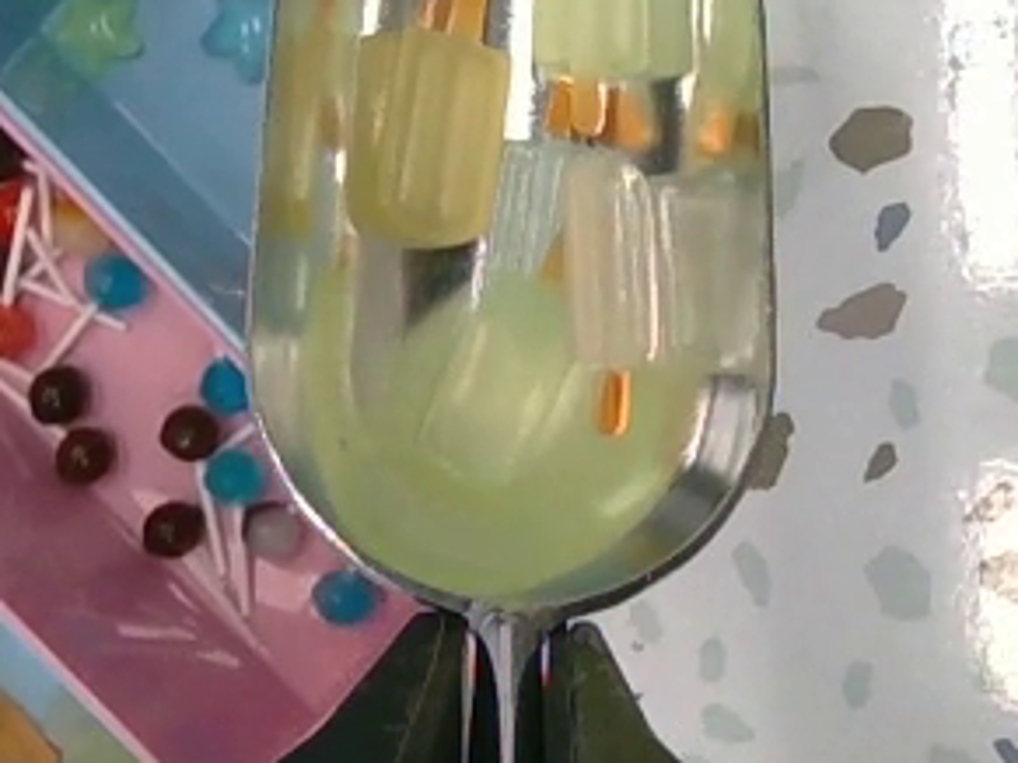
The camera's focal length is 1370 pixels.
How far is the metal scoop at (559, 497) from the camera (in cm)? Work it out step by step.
Actual size ≈ 4.4 cm
Edges: (299, 497), (736, 497)
Size in the image = 736 - 299 = 437 px
Distance from the camera = focal length × actual size / size in the image = 1370 × 4.4 / 437 = 13.8 cm
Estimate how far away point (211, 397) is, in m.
0.328
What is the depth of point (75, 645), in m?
0.281
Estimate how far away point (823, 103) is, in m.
0.317
